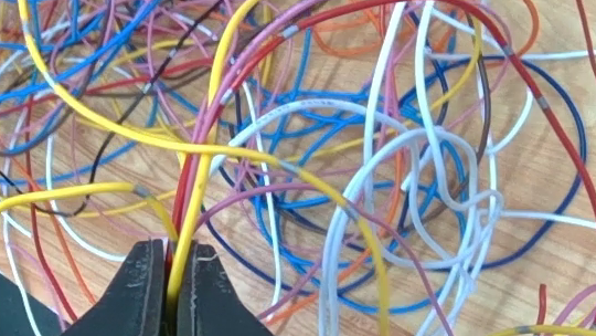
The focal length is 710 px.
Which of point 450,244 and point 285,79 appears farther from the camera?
point 285,79

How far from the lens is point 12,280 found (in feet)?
0.982

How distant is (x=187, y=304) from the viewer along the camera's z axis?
4.13 inches

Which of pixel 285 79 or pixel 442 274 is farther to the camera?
pixel 285 79

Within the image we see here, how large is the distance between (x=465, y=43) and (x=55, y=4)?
182mm

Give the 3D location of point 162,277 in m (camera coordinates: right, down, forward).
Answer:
(-0.023, 0.019, 0.119)

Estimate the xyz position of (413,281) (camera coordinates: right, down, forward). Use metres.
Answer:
(0.040, 0.041, 0.267)

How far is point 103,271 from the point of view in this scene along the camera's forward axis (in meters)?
0.291

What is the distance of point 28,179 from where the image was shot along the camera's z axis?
30.7cm

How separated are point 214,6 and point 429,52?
91mm

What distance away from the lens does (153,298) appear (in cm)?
10.6

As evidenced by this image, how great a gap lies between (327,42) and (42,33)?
0.133 meters

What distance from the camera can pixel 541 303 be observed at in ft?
0.850

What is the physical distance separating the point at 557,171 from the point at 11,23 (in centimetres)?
24.6

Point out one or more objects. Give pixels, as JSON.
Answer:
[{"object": "knot", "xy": [266, 34]}, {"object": "yellow cable", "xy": [217, 75]}]

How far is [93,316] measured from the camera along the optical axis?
9.9cm

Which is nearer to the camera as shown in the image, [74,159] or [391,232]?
[391,232]

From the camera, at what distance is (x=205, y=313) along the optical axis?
101mm
